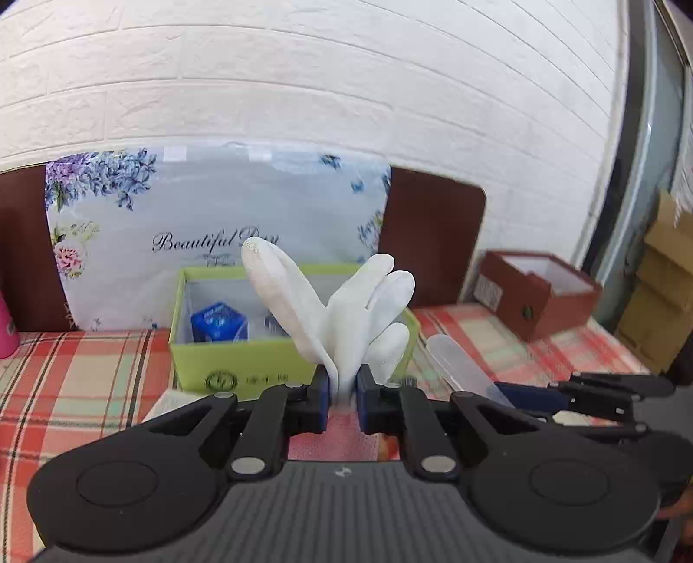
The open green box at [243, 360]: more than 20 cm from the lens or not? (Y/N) Y
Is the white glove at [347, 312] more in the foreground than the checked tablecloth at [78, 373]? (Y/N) Y
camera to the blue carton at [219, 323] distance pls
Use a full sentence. The picture puts the blue carton at [219, 323] at a depth of 36.2 cm.
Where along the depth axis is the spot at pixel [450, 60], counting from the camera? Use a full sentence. The camera sees the spot at pixel [450, 60] at a depth of 40.4 cm.
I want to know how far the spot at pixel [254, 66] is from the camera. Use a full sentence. Seen from the camera, the spot at pixel [254, 66] lies at a depth of 32.8 cm.
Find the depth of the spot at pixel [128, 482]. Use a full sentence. The spot at pixel [128, 482] appears at a camera distance of 4.4 cm.
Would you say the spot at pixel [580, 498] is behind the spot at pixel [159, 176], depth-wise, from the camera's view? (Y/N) N
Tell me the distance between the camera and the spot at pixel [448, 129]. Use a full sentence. The camera is separated from the spot at pixel [448, 129] by 46.5 cm.
